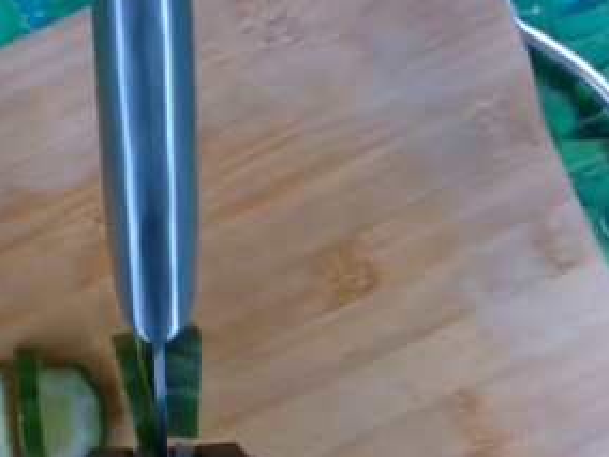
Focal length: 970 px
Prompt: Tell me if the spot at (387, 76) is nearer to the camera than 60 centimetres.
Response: yes

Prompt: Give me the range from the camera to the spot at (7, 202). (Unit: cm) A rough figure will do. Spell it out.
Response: twenty-nine centimetres

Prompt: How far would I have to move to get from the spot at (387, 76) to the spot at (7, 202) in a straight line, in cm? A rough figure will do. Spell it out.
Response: twelve centimetres

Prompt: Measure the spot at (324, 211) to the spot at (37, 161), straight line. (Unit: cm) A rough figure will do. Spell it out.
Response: nine centimetres

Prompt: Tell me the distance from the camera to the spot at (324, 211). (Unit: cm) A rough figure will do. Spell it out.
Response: thirty-one centimetres

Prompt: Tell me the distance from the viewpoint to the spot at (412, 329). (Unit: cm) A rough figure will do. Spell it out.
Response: thirty-one centimetres

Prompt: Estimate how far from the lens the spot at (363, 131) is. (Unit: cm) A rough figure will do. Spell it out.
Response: thirty centimetres

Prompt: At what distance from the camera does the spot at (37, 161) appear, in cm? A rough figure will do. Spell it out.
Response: twenty-nine centimetres

